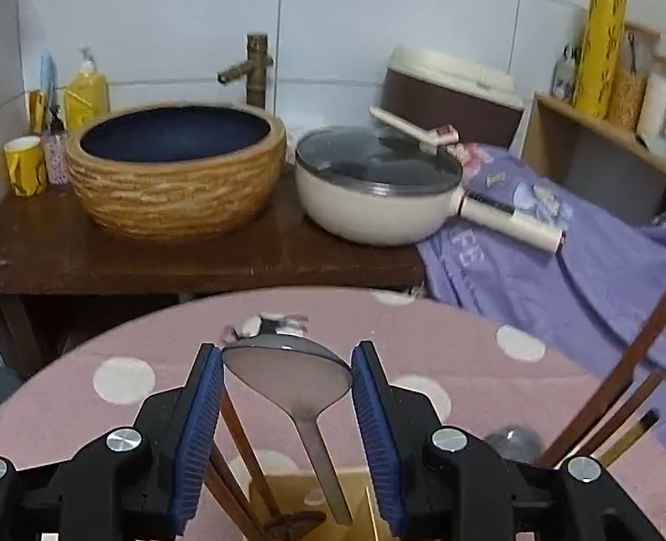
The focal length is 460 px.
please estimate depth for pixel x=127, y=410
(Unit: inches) Approximately 16.8 inches.
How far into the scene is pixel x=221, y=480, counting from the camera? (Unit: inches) Depth: 6.7 inches.
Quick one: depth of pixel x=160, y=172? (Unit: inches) The depth is 22.9 inches.
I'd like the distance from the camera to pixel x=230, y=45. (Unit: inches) About 34.9 inches.
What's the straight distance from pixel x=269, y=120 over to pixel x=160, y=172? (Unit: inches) Around 11.1 inches, point to point.
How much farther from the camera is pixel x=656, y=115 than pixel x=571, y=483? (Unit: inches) That's about 29.0 inches.
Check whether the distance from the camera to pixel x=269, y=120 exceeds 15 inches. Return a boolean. True
